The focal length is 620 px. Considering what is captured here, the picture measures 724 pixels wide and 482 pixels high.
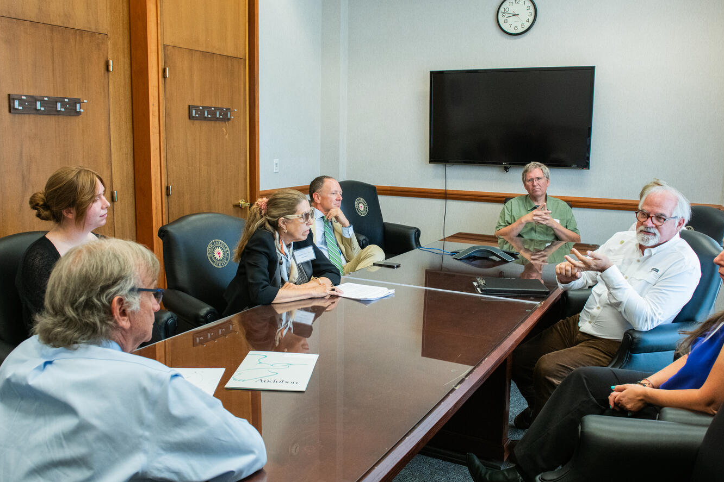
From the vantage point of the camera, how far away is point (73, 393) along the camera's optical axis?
107 centimetres

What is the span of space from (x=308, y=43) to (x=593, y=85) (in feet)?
7.70

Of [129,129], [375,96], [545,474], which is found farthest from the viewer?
[375,96]

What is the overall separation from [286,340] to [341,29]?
161 inches

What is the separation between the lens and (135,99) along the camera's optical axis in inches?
143

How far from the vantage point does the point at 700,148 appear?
171 inches

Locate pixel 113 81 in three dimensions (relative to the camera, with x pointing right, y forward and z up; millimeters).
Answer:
(-1411, 3542, 906)

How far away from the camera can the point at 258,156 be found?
15.2 feet

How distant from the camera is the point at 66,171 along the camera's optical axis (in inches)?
92.8

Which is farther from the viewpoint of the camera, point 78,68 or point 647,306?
point 78,68

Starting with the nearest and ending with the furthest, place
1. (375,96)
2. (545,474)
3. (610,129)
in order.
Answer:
(545,474)
(610,129)
(375,96)

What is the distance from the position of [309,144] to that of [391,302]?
323 cm

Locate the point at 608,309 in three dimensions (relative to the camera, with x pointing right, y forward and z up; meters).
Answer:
(1.04, 2.58, -0.29)

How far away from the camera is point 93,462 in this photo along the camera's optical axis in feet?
3.51

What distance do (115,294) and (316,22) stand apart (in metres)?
4.63

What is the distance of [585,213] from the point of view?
472cm

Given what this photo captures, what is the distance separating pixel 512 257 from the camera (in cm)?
343

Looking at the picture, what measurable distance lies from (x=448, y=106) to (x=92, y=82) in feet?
9.01

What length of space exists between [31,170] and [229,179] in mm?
1483

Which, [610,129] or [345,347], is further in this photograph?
[610,129]

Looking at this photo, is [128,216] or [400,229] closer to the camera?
[128,216]

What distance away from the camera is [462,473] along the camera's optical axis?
2465 mm

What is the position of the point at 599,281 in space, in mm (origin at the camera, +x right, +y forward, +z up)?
(1111, 2862, -188)
